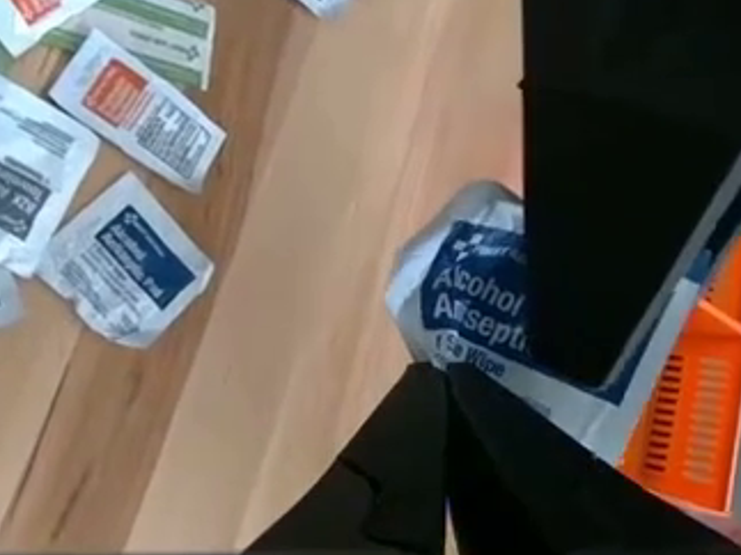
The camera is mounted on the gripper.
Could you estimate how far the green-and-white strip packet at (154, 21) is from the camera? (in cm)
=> around 27.9 centimeters
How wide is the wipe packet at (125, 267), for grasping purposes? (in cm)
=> around 5.0 centimeters
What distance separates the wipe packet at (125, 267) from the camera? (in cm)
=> around 26.8 centimeters
